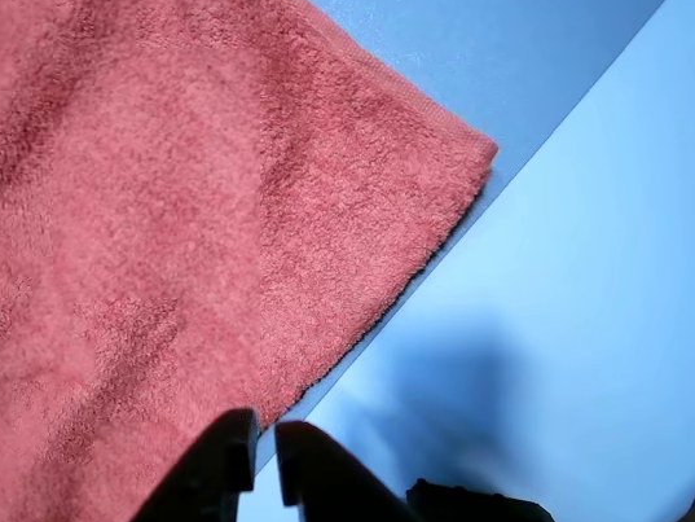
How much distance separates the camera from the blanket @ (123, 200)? 0.219 metres
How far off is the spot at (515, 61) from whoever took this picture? 0.208 metres
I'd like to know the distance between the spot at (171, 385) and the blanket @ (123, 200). 0.049 metres
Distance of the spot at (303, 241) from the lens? 0.214 metres
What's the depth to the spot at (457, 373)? 0.209 metres
